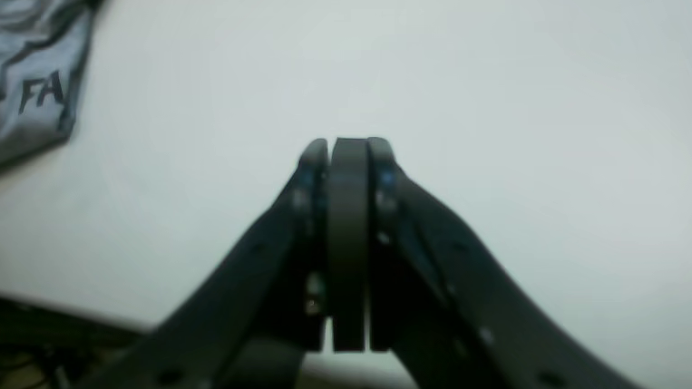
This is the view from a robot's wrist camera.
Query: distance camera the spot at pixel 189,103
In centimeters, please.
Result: That's 32.8 cm.
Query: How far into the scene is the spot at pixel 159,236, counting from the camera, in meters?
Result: Approximately 0.310 m.
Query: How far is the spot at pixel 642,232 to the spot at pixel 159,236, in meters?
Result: 0.260 m or so.
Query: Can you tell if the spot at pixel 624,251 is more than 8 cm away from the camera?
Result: Yes.
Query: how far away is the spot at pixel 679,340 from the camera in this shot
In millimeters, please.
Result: Close to 161 mm.
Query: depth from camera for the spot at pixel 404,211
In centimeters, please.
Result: The camera is 8.9 cm from the spot at pixel 404,211.
